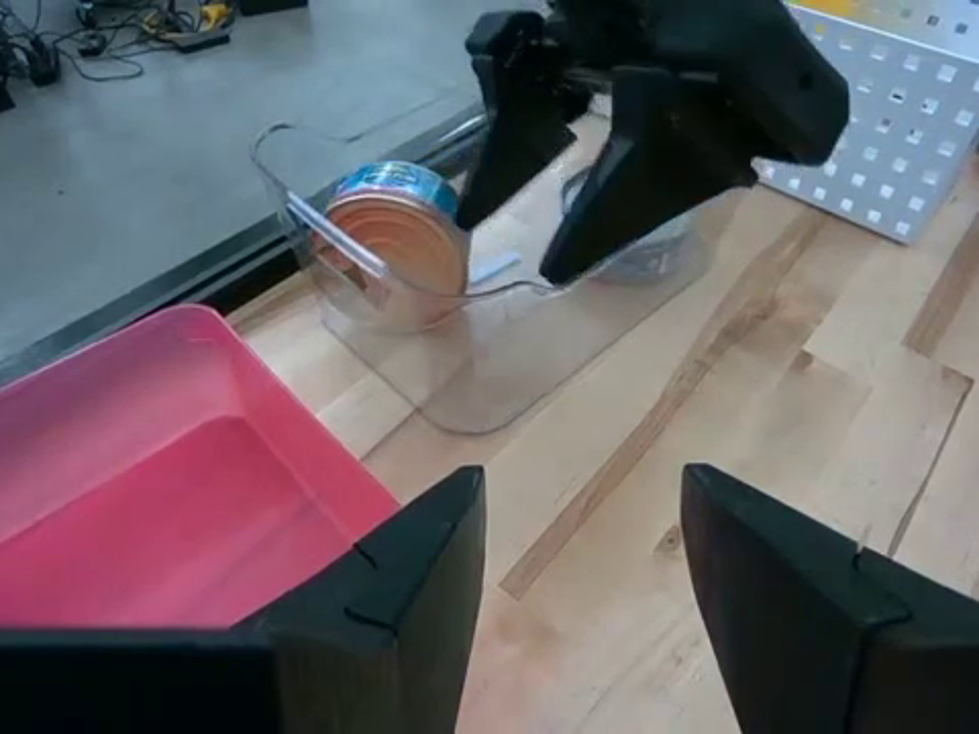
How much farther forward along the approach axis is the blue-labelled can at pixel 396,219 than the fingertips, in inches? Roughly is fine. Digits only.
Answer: 8
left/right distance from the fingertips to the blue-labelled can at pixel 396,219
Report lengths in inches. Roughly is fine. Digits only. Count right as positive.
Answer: -3
